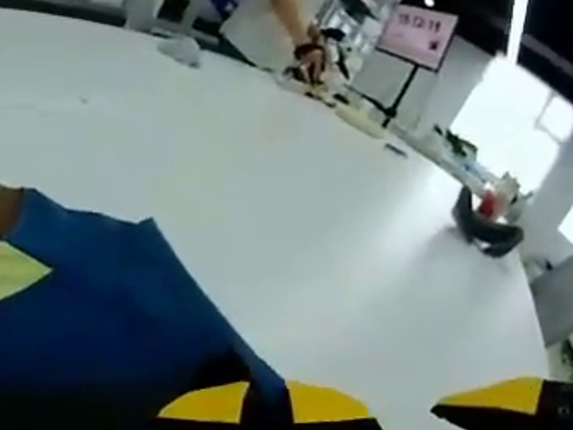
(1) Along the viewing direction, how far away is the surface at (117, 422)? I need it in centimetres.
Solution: 10.2 cm.
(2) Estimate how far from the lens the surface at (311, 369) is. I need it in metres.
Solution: 0.181 m.
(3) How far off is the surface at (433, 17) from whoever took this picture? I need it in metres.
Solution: 1.736 m.
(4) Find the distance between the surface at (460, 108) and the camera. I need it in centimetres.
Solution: 506.6 cm.
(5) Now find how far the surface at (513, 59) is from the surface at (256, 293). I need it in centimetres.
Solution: 589.1 cm.
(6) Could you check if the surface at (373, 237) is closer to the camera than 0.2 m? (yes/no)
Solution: No.
